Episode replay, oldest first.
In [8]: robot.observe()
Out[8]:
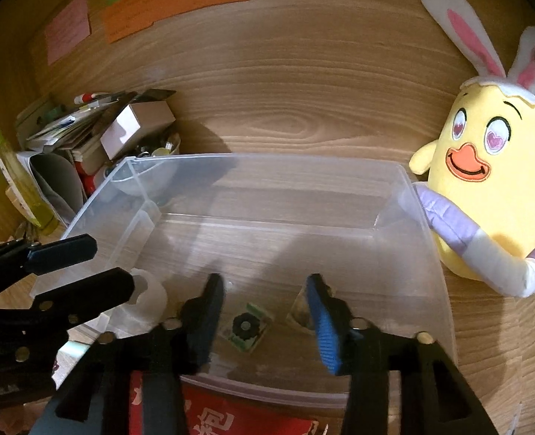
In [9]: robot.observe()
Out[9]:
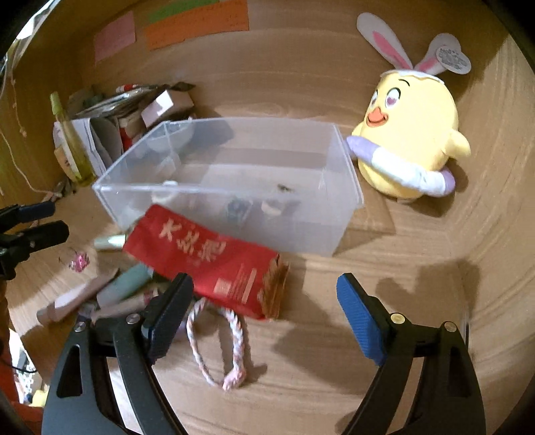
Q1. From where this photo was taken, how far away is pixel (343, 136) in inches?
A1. 12.9 in

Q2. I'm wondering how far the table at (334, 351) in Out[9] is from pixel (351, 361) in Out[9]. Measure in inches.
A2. 0.7 in

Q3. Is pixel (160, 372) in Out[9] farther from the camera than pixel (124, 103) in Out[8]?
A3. no

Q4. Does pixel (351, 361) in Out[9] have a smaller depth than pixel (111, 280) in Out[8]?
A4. no

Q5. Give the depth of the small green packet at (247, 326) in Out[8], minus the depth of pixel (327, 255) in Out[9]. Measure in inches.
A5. -2.0 in

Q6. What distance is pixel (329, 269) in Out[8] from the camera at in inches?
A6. 7.3 in

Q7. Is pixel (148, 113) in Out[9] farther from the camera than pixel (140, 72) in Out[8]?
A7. yes

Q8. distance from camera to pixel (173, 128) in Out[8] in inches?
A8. 10.7 in

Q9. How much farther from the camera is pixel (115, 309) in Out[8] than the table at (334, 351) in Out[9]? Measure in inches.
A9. 1.3 in

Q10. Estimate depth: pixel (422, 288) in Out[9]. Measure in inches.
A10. 6.2 in

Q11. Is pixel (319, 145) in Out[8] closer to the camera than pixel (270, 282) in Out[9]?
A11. no

